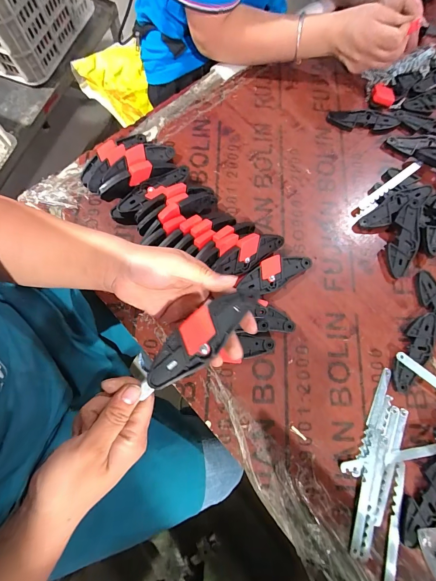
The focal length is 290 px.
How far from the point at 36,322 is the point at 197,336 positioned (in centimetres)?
26.1

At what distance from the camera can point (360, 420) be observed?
1.327ft

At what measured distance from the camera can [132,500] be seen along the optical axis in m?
0.364

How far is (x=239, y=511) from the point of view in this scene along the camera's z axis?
983 millimetres

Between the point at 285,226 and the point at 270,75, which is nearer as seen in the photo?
the point at 285,226

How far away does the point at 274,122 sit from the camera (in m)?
0.534

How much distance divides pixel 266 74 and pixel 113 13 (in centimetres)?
84.2

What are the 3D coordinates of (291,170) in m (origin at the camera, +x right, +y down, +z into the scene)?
(0.129, -0.209, 0.506)

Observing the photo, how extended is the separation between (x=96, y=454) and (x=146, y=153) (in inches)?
17.23

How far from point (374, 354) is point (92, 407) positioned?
1.259 feet

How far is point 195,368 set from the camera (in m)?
0.269

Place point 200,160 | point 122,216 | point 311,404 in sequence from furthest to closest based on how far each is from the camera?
point 200,160
point 122,216
point 311,404

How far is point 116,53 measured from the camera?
2.674ft

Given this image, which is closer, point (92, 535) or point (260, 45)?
point (92, 535)

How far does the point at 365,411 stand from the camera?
408mm

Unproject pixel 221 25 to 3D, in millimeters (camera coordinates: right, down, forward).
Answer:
(5, -456, 500)

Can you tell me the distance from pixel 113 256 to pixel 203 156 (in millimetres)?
310

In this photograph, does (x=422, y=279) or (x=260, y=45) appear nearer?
(x=422, y=279)

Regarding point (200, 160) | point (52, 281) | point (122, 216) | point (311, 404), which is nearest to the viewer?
point (52, 281)

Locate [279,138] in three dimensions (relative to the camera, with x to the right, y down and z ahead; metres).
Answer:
(0.112, -0.274, 0.525)

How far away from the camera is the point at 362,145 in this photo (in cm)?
52.1

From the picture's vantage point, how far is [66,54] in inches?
38.82

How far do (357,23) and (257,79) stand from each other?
17.6 centimetres
